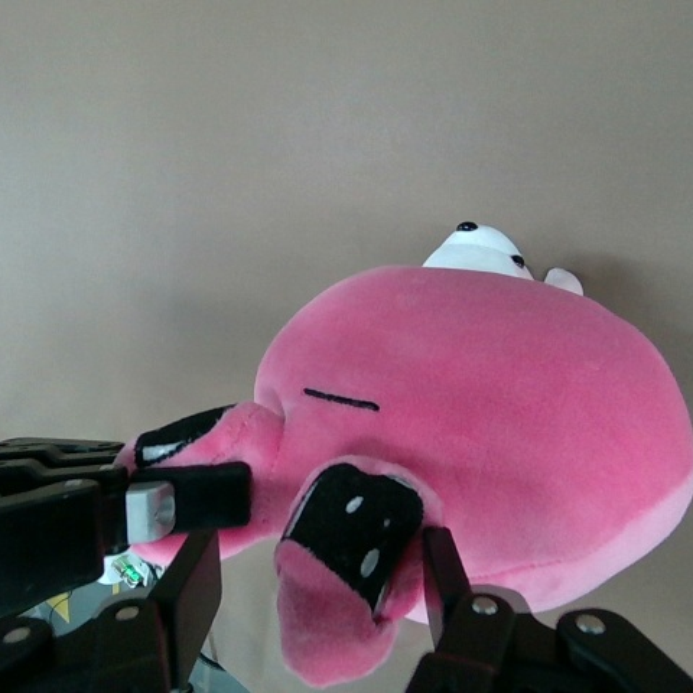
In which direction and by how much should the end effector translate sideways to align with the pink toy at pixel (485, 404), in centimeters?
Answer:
5.7 right
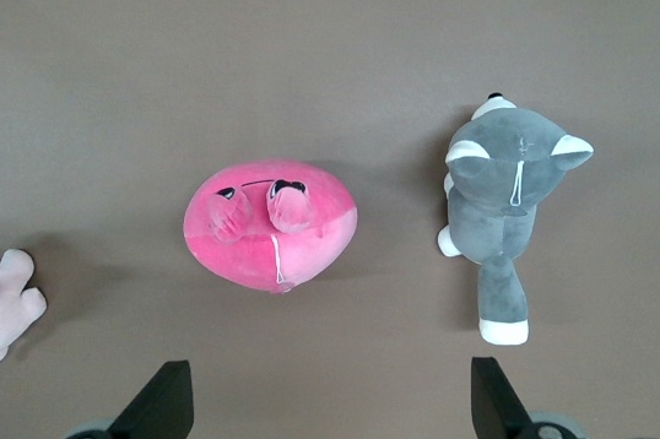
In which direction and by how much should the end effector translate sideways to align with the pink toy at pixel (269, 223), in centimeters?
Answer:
7.7 left
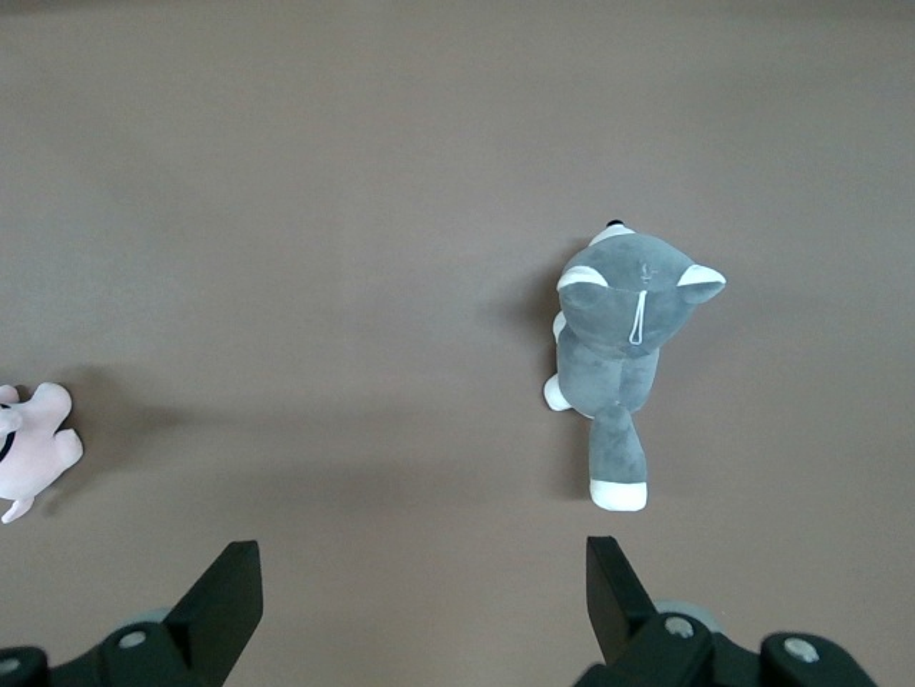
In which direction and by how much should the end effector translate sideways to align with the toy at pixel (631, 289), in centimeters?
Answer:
15.5 right
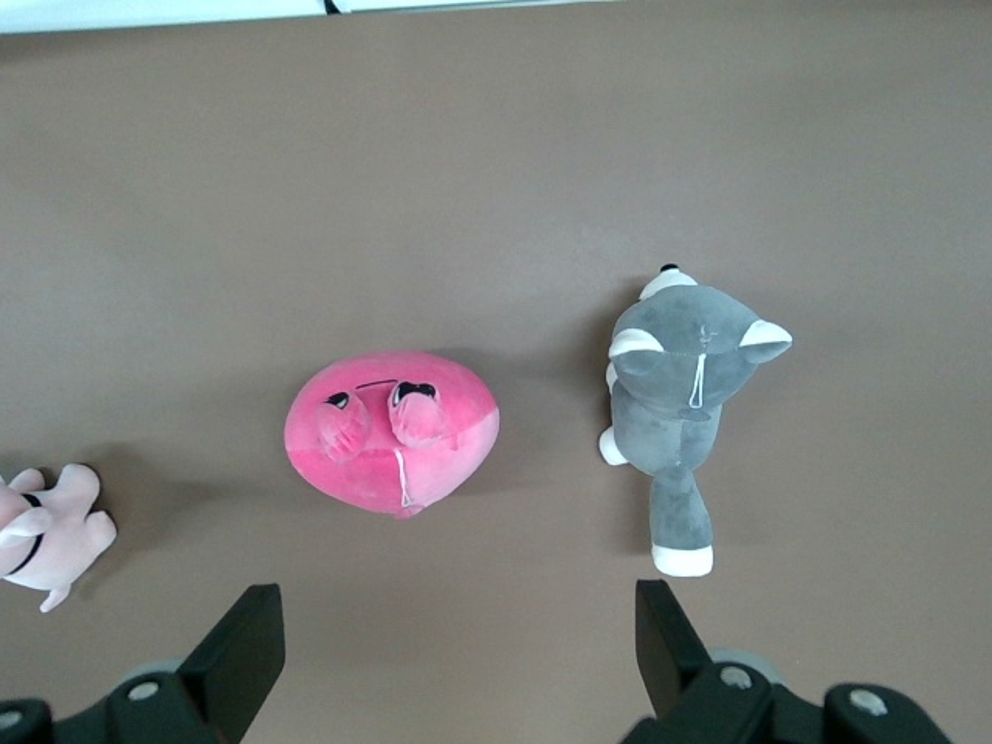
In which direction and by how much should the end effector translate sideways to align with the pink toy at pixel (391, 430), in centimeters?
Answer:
7.1 left
